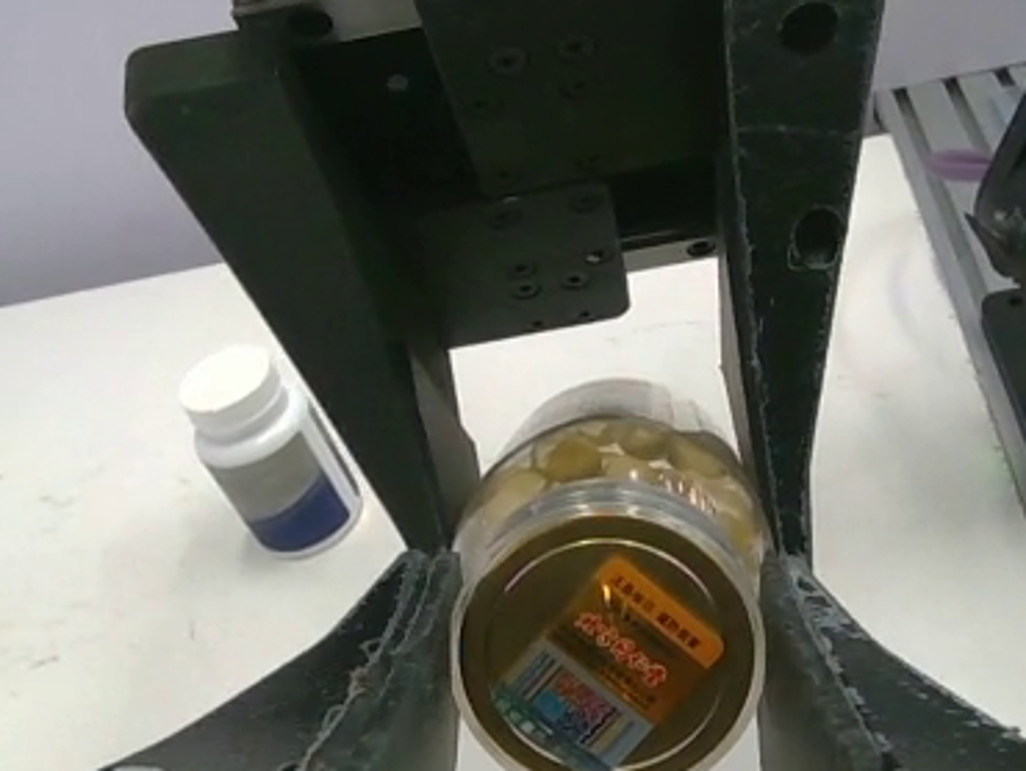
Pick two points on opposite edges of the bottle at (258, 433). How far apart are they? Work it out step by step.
Actual span ~ 9.3 cm
Edge pixels: (209, 359), (330, 542)
Span in the image = sqrt((330 - 209)**2 + (542 - 359)**2) = 219 px
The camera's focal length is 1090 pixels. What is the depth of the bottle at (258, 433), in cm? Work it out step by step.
Distance = focal length * actual span / span in the image = 1090 * 9.3 / 219 = 46.3 cm
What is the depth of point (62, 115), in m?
0.651
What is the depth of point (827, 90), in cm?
14.7
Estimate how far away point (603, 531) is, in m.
0.130
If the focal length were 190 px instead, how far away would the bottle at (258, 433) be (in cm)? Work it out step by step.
Distance = focal length * actual span / span in the image = 190 * 9.3 / 219 = 8.1 cm
